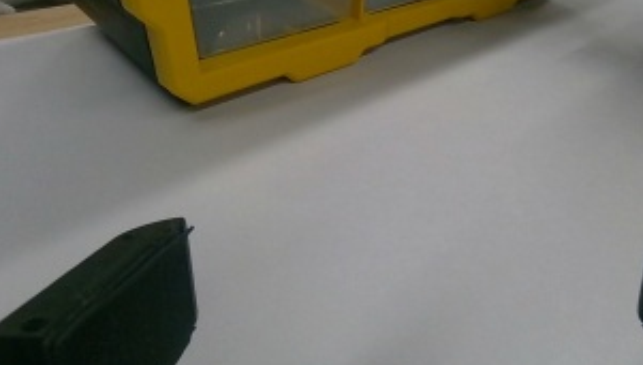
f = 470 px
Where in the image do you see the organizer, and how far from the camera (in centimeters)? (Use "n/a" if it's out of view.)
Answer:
342,13, 30.7 cm
